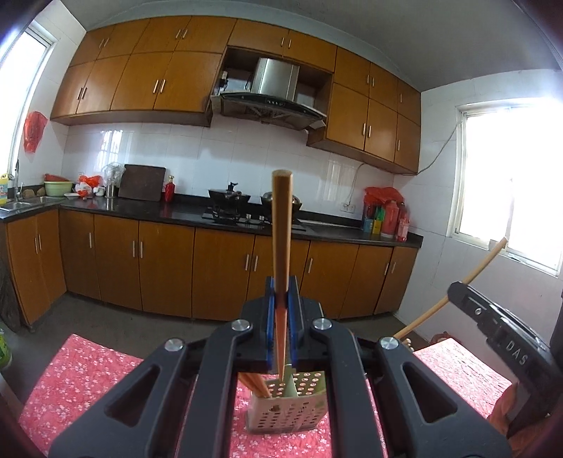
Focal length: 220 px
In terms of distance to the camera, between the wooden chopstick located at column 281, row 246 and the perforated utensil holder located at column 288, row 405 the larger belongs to the perforated utensil holder.
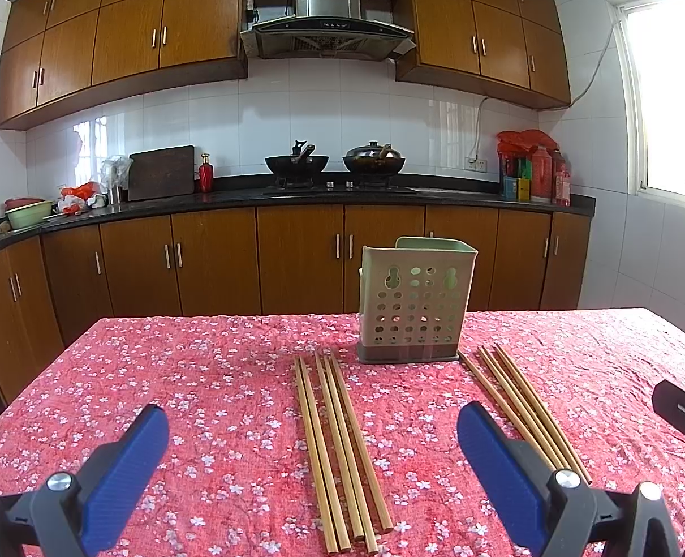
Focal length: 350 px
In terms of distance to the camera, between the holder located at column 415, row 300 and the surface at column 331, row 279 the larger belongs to the surface at column 331, row 279.
